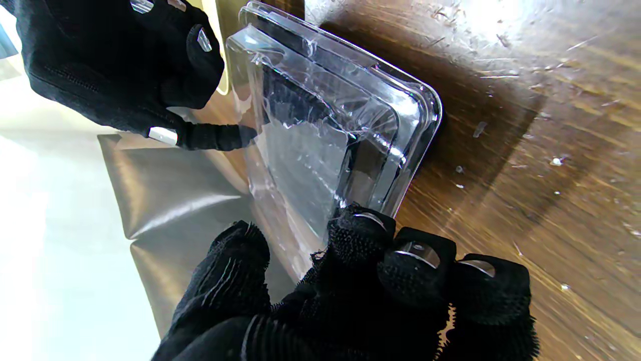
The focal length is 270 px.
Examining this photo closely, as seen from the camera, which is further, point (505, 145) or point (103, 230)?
point (103, 230)

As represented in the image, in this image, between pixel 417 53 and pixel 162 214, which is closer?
pixel 417 53

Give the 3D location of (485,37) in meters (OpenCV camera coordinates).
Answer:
(0.068, -0.061, 0.108)

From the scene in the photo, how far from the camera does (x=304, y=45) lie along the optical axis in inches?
5.91

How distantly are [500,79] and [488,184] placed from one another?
47 millimetres

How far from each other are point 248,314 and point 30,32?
0.539 feet

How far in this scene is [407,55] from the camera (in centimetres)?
13.9

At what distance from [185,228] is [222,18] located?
32.4 cm

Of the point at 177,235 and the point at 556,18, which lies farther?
the point at 177,235

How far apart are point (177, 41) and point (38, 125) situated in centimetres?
68.1

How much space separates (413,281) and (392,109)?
0.225ft

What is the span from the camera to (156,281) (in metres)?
0.382

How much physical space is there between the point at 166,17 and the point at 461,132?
0.183 m

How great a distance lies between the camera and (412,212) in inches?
6.98

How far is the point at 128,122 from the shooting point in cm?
14.9

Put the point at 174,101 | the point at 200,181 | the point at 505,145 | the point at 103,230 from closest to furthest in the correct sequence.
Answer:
the point at 505,145 → the point at 174,101 → the point at 103,230 → the point at 200,181

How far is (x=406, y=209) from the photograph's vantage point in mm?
181

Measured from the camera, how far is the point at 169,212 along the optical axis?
45.7cm

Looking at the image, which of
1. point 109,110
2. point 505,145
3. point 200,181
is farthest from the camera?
point 200,181

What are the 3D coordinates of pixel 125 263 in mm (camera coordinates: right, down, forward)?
(-273, 104, 395)

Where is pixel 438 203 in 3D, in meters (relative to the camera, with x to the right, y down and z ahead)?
(0.072, 0.007, 0.157)

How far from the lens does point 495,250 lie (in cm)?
13.9

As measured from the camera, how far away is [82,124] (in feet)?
2.046
